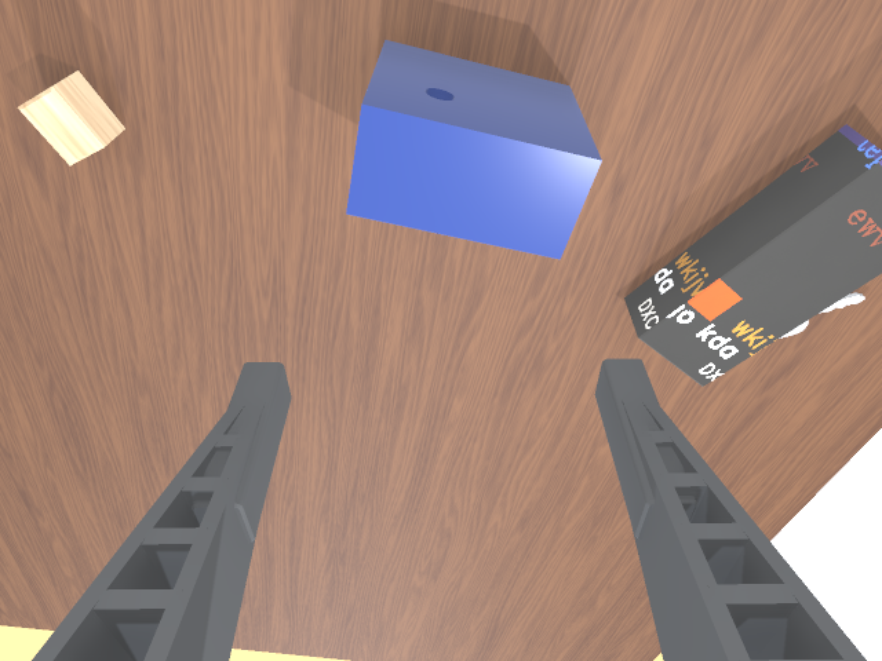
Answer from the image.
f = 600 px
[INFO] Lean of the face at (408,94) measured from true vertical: 0°
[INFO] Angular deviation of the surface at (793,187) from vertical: 0°
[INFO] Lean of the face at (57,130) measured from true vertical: 90°
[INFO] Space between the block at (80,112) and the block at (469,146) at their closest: 112 millimeters
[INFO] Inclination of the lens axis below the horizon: 50°
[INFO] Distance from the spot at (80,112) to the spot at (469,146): 171 millimeters
